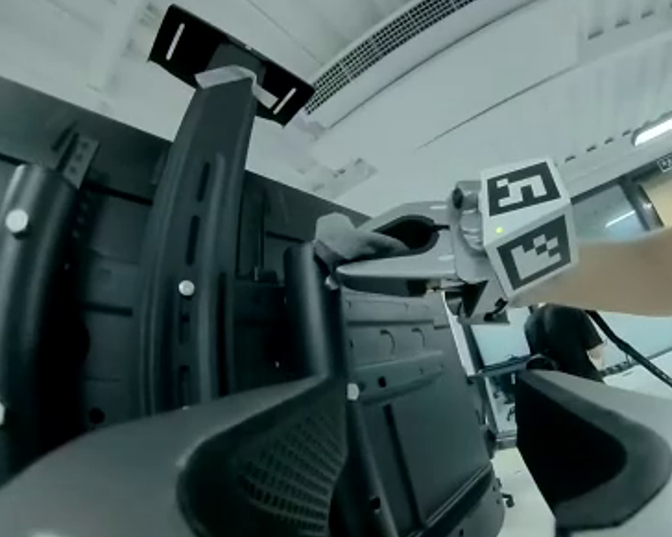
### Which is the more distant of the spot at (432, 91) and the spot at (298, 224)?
The spot at (432, 91) is further away.

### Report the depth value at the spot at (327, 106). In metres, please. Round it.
It's roughly 1.3m from the lens.

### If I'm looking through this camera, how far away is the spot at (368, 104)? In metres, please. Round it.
Depth: 1.3m.

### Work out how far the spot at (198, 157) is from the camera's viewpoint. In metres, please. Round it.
0.3m or so.

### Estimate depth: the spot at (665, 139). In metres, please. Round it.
Somewhere near 1.5m.

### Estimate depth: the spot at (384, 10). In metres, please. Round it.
The spot at (384, 10) sits about 1.1m away.

